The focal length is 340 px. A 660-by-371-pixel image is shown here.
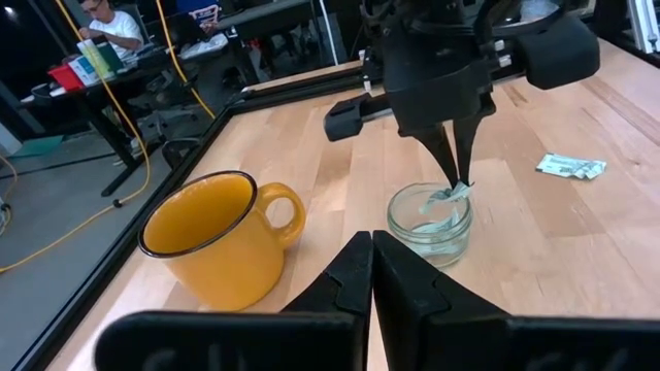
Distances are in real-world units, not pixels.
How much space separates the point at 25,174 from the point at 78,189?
4.399 ft

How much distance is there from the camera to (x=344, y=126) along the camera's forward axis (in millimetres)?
272

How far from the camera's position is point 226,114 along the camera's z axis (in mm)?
756

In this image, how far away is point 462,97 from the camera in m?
0.195

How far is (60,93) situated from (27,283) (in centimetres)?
121.1

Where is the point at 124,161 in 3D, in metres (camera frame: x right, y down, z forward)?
(-1.836, -0.246, 2.913)

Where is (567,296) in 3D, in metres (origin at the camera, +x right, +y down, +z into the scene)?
(0.181, 0.083, 0.255)

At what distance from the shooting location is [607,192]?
12.64 inches

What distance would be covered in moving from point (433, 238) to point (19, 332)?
229.0 centimetres

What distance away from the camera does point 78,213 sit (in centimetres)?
257.5

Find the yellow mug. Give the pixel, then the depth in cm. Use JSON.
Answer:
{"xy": [218, 237], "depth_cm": 26.7}

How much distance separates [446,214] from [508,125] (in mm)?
217

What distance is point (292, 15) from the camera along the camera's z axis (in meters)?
0.968

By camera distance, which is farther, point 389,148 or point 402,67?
point 389,148

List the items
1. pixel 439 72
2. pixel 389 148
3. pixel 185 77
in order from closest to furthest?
pixel 439 72, pixel 389 148, pixel 185 77

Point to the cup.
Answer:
(431, 221)

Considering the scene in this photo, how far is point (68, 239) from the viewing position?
2.298 meters

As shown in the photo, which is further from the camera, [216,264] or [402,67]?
[216,264]

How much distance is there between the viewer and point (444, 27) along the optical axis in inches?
8.31
